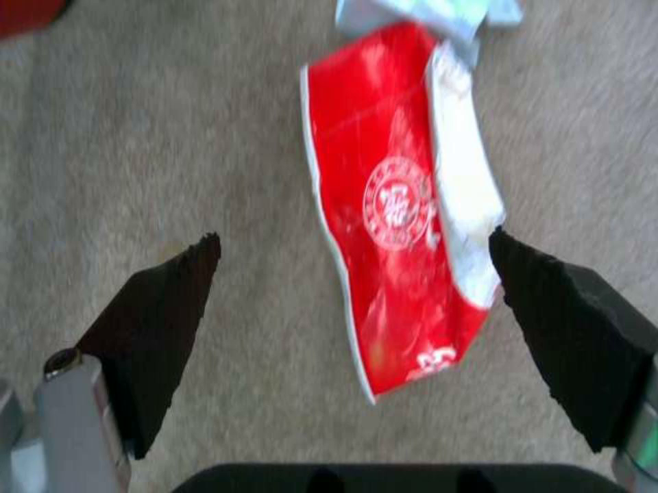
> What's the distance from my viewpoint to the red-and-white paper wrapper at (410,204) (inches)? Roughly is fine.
7
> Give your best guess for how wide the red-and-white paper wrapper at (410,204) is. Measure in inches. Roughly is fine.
4
